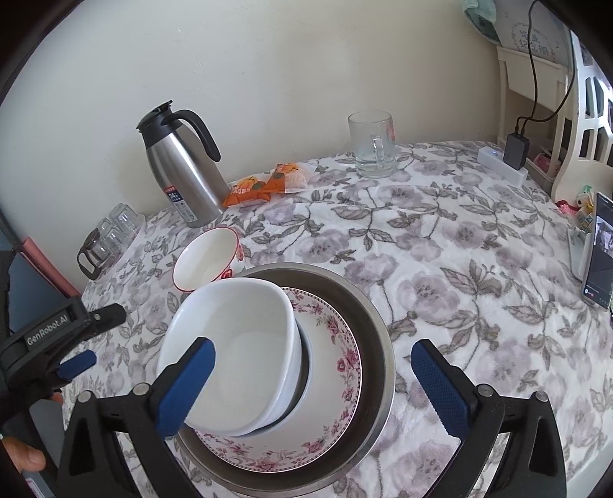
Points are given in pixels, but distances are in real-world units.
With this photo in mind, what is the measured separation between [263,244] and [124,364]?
33.9 cm

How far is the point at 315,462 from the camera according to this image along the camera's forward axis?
5.17 inches

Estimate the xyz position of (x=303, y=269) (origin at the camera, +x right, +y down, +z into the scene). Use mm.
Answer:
(-8, -1, 243)

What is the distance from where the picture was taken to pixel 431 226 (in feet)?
0.952

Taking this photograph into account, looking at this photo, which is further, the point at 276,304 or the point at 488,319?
the point at 488,319

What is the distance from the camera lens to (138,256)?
0.489 metres

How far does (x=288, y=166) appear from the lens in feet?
1.407

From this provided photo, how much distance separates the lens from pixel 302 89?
40.3 centimetres

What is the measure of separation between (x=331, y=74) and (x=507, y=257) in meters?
0.480

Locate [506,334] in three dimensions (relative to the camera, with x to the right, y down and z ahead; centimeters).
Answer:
(21.7, 7.1, 18.7)

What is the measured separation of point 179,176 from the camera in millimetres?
376

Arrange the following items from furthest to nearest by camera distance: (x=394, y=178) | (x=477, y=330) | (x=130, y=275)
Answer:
(x=130, y=275) → (x=394, y=178) → (x=477, y=330)

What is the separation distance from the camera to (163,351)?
0.478 feet

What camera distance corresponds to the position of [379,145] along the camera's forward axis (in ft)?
1.122

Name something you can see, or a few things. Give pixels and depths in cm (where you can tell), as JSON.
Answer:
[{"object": "plain white bowl", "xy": [245, 345], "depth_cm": 19.3}, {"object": "pink-flowered plate", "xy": [337, 345], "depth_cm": 20.3}, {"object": "steel plate", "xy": [377, 345], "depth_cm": 17.7}, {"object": "phone", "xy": [600, 253]}, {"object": "glass mug", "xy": [374, 144]}]

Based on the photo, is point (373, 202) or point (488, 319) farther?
point (373, 202)

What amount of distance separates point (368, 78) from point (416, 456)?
63.4cm

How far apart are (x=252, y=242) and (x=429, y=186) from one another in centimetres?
31.8
